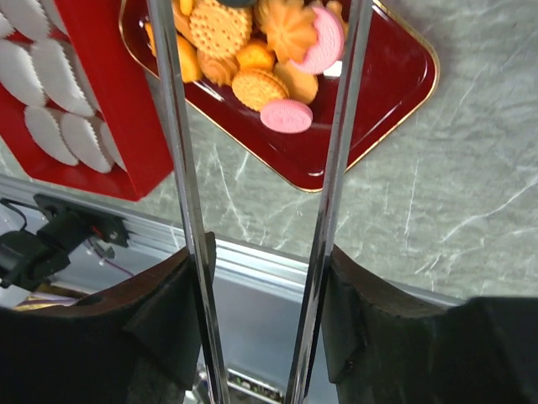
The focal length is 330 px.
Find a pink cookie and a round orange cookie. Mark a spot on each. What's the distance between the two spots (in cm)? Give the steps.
Pink cookie: pixel (282, 115), depth ≈ 27.9 cm
Round orange cookie: pixel (301, 84), depth ≈ 26.2 cm
Gap across the image ≈ 2.5 cm
Depth gap = 27.9 - 26.2 = 1.7 cm
Total distance = sqrt(gap across the image^2 + depth gap^2) = sqrt(2.5^2 + 1.7^2) = 3.0 cm
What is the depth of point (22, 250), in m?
0.480
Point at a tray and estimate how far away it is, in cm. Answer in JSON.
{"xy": [400, 77], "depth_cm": 24.5}
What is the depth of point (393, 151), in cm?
28.8
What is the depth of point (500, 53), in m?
0.217
